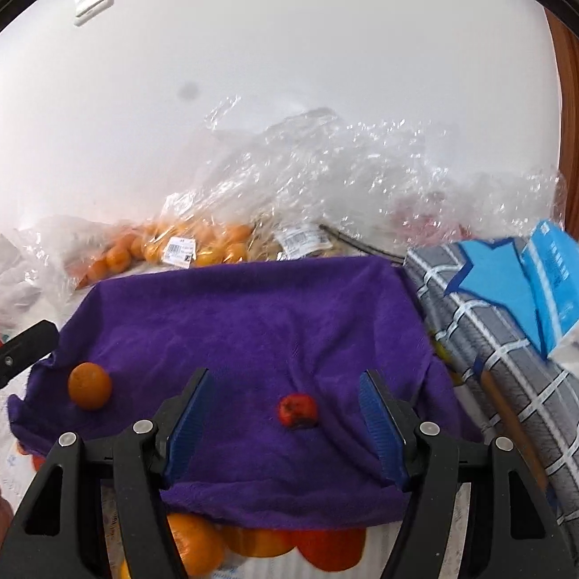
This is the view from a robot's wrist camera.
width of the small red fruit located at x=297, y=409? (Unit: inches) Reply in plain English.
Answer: A gripper closing on the small red fruit located at x=297, y=409 needs an opening of about 1.0 in.
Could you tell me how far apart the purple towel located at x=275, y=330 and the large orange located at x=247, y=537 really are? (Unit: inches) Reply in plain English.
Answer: Straight-line distance, the purple towel located at x=275, y=330 to the large orange located at x=247, y=537: 6.4 in.
